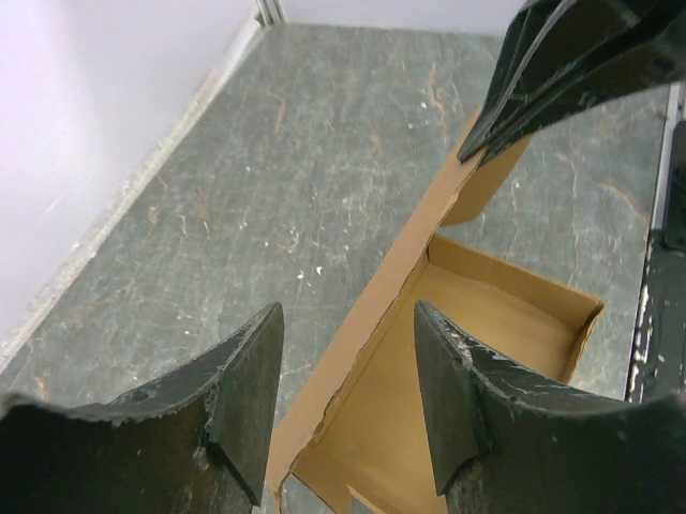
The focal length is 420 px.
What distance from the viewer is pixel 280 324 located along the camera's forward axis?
142 millimetres

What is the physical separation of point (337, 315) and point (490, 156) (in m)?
0.313

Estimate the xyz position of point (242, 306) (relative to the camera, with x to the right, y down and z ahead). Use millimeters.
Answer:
(-135, 64, 528)

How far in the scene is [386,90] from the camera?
68.2cm

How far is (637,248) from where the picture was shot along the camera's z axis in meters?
0.464

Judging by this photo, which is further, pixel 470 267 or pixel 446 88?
pixel 446 88

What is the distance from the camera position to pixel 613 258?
0.464m

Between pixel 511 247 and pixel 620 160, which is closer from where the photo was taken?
pixel 511 247

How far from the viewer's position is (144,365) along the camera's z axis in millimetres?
512

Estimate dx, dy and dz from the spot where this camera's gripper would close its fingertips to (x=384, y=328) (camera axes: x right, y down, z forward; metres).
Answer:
(0.041, 0.061, 0.317)

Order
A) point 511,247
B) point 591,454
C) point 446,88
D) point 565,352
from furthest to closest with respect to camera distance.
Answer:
point 446,88 → point 511,247 → point 565,352 → point 591,454

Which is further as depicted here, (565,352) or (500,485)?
(565,352)

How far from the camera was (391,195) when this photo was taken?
0.570 m

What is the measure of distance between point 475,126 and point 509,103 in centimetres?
3.4

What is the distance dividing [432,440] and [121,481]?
0.083 metres

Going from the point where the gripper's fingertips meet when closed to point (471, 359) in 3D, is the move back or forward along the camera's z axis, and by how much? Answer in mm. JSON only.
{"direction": "back", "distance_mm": 57}

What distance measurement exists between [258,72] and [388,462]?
2.268 ft

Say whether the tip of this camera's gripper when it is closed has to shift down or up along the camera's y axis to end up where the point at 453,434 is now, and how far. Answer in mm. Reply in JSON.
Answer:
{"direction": "down", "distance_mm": 19}

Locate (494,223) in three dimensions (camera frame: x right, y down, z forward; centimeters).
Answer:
(18.0, -4.1, 51.7)

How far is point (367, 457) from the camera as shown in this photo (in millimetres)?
410

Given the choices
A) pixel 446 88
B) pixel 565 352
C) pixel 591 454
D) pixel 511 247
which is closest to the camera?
pixel 591 454

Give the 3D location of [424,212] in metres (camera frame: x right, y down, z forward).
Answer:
(0.041, -0.024, 0.231)

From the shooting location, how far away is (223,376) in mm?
85

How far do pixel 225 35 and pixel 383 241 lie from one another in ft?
1.820

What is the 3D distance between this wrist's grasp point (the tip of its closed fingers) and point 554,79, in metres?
0.130

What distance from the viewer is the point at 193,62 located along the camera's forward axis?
0.733 metres

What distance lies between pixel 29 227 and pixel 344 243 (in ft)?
1.359
